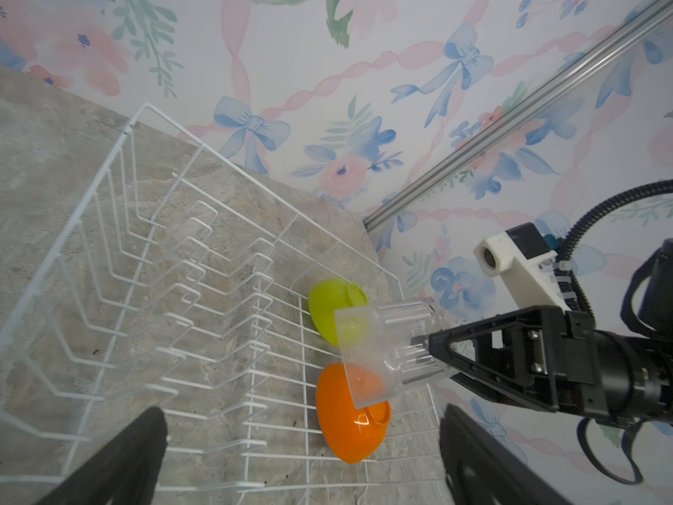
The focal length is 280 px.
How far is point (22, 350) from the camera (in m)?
0.221
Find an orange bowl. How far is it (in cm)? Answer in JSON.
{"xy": [353, 428], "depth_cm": 34.2}
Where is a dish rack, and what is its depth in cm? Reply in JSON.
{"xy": [160, 312], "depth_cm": 30.8}
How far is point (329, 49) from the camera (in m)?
0.433
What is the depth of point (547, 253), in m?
0.244
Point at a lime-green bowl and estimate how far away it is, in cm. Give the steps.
Pixel: (336, 293)
Edges: (316, 328), (349, 282)
Apparent size = sqrt((349 - 316)**2 + (328 - 282)**2) = 57 px
Physical size ~ 8.4 cm
Distance = focal length * physical size / apparent size = 280 * 8.4 / 57 = 41.3 cm
